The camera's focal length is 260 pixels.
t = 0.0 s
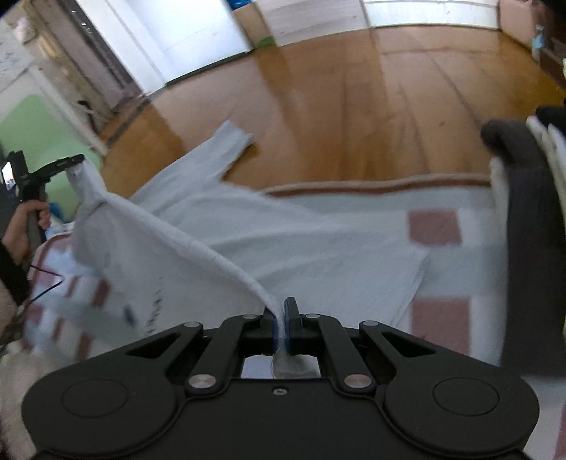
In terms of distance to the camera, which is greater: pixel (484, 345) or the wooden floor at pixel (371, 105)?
The wooden floor at pixel (371, 105) sits farther back.
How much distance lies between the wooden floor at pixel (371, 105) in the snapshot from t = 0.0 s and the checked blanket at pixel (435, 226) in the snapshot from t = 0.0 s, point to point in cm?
Looks like 33.5 centimeters.
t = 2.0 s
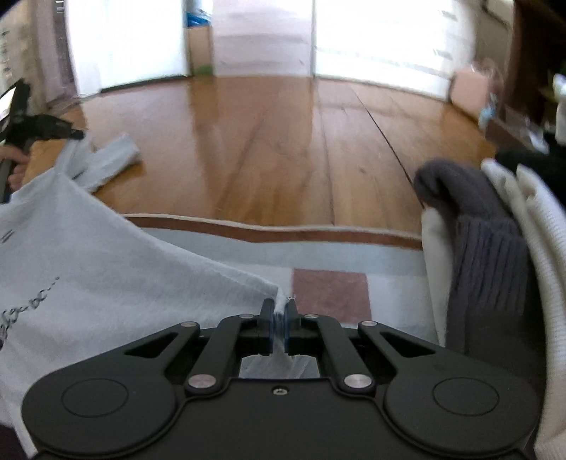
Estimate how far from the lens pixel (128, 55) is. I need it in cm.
Around 99.9 centimeters.
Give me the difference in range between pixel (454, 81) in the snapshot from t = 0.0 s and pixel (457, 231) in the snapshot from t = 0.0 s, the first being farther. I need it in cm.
I'd say 17.1 centimeters.
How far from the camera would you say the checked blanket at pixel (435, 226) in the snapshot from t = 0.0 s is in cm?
Roughly 28.6 centimeters.
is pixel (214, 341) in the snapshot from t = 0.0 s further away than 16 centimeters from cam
no
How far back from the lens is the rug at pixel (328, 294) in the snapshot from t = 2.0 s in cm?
Estimated at 23.7 centimeters.
